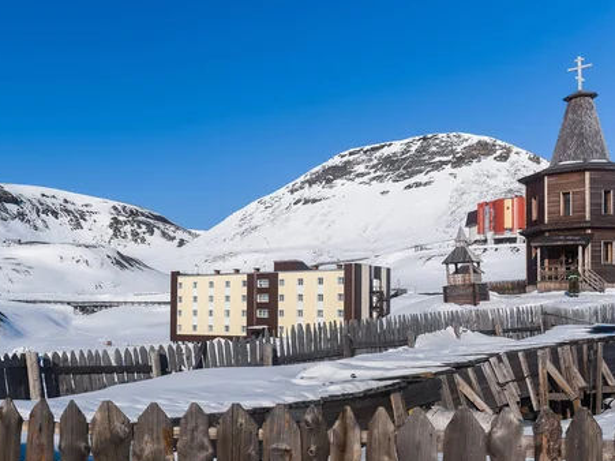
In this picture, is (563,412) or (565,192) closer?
(563,412)

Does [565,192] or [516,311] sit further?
[565,192]

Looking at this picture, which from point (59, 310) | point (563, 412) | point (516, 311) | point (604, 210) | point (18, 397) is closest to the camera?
point (18, 397)

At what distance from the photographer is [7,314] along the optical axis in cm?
4452

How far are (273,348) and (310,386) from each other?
175 inches

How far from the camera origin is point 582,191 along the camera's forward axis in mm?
40251

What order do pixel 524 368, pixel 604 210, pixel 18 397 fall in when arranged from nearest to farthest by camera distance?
1. pixel 18 397
2. pixel 524 368
3. pixel 604 210

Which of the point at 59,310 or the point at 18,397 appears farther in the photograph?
the point at 59,310

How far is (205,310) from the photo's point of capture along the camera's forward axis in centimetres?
4141

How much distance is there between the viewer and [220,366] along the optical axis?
45.3ft

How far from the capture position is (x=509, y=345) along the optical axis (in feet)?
50.9

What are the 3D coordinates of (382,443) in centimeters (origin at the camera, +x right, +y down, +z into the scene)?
(36, 102, 343)

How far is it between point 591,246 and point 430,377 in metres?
32.9

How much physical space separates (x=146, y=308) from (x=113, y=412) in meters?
52.0

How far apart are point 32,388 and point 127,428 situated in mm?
8278

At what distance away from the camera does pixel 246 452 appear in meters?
3.65

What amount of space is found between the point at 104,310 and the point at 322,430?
5232 centimetres

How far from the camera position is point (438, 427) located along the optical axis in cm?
447

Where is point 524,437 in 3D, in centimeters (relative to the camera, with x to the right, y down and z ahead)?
(101, 96, 337)

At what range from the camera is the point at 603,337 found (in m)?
17.0

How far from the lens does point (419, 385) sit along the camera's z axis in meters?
10.2

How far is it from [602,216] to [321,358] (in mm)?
29618

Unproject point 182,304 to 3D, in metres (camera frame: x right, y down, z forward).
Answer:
(-7.45, 4.41, 42.25)
